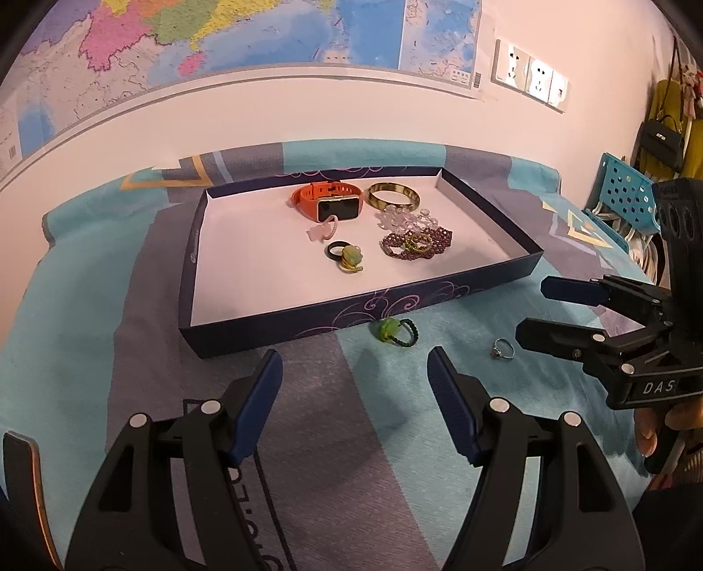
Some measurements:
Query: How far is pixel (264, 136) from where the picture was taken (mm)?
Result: 309
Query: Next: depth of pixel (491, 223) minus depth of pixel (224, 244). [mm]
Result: 48
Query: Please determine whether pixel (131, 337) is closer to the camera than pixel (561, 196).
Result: Yes.
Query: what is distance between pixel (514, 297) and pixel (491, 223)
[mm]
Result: 101
